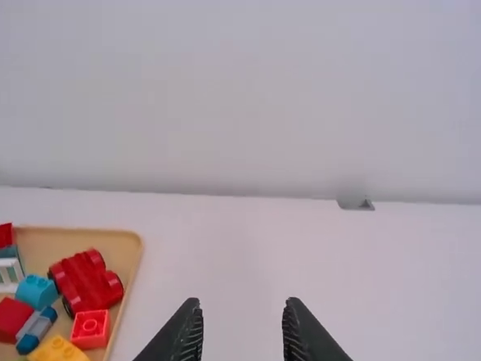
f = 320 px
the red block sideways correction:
Left 15.2 cm.
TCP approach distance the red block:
16.0 cm.
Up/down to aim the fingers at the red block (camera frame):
Down.
